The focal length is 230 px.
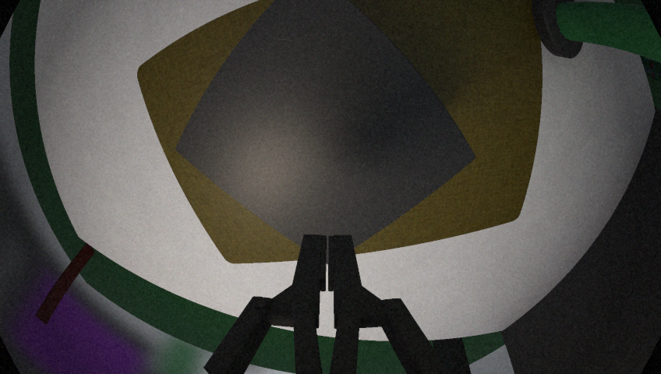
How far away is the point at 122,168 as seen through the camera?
23.9cm

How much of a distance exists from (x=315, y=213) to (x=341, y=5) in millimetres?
129

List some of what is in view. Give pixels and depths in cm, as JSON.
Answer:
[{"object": "box", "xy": [323, 125], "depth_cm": 12.2}]

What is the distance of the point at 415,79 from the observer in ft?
0.35

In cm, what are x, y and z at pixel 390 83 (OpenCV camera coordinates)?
(3.2, -5.5, 10.8)

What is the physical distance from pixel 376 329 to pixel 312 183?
45.3cm

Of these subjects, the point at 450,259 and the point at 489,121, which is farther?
the point at 450,259

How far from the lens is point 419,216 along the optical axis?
10.16 inches

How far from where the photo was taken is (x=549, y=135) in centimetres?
18.9

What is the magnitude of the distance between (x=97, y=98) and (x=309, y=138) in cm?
34.1

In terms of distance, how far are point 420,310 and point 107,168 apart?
0.63 m

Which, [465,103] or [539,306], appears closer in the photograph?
[465,103]

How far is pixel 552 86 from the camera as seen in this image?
6.18 inches

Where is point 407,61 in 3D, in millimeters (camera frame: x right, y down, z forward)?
(40, -66, 101)

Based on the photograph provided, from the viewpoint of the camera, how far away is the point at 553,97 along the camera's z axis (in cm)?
16.3

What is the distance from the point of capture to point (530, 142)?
0.645 ft

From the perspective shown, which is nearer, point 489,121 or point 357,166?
point 357,166

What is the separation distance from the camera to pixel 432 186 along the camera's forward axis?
140mm
